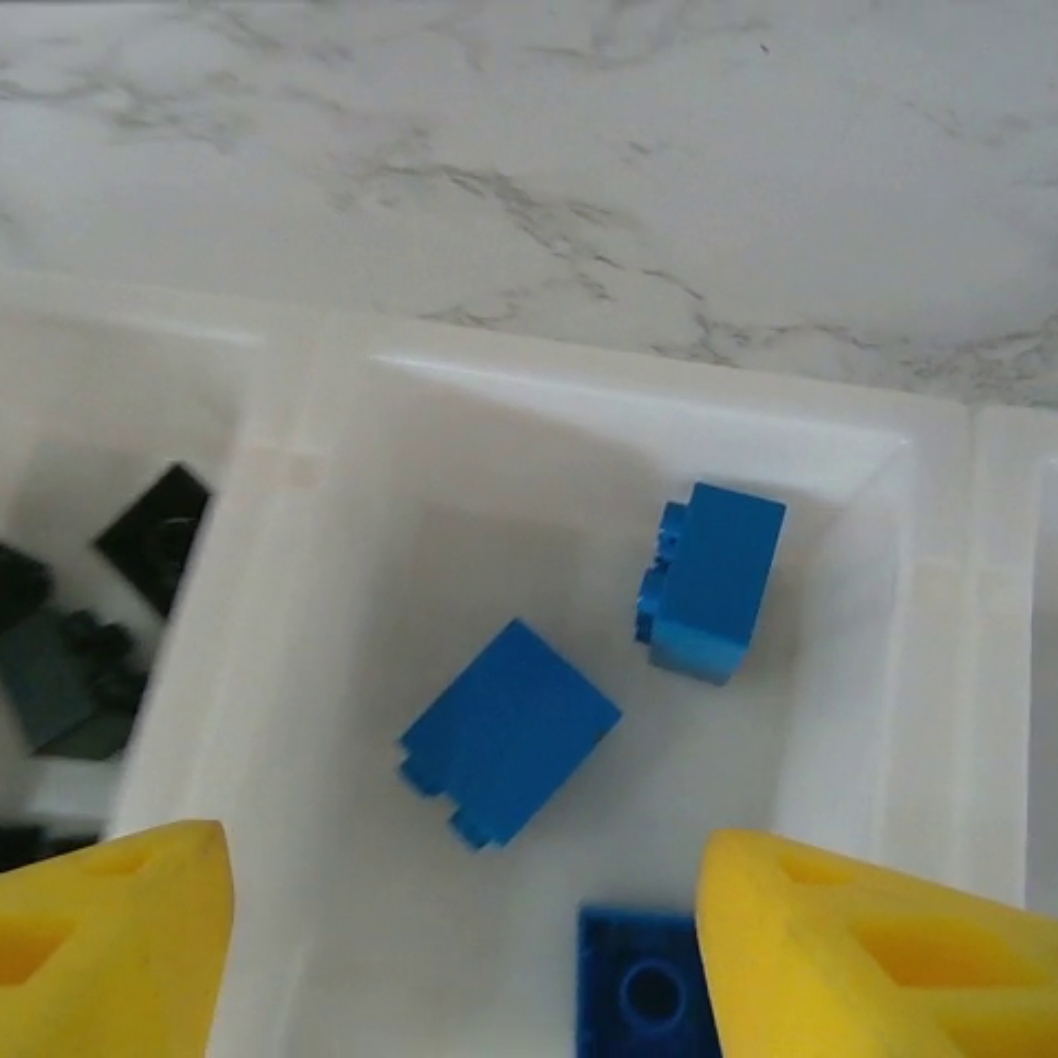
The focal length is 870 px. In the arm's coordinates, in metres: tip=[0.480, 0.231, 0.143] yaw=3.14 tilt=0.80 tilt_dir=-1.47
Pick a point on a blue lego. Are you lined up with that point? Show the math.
Blue lego: at (516, 721)
Going straight down, the gripper lands at: (522, 868)
Gap right in the image ~ 0.001 m
Gap up in the image ~ 0.029 m
Image right, in the arm's axes = (cos(yaw), sin(yaw)) = (cos(3.14), sin(3.14)) = (-1.000, 0.002)
Image up, in the arm's axes = (-sin(yaw), cos(yaw)) = (-0.002, -1.000)
Move = gap right * image right + gap up * image up = 0.001 * (-1.000, 0.002) + 0.029 * (-0.002, -1.000) = (-0.001, -0.029) m
Goal = tip + move = (0.480, 0.231) + (-0.001, -0.029) = (0.479, 0.202) m
Distance to move = sqrt((-0.001)**2 + (-0.029)**2) = 0.029 m
Lined up (within 0.02 m)? 0.029 >= 0.02, so no
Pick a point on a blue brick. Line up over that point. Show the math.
Blue brick: at (644, 1003)
Going straight down, the gripper lands at: (522, 868)
Gap right in the image ~ 0.026 m
Gap up in the image ~ -0.026 m
Image right, in the arm's axes = (cos(yaw), sin(yaw)) = (cos(3.14), sin(3.14)) = (-1.000, 0.002)
Image up, in the arm's axes = (-sin(yaw), cos(yaw)) = (-0.002, -1.000)
Move = gap right * image right + gap up * image up = 0.026 * (-1.000, 0.002) + (-0.026) * (-0.002, -1.000) = (-0.026, 0.026) m
Goal = tip + move = (0.480, 0.231) + (-0.026, 0.026) = (0.454, 0.257) m
Distance to move = sqrt((-0.026)**2 + 0.026**2) = 0.037 m
Already lined up (within 0.02 m)? 0.037 >= 0.02, so no
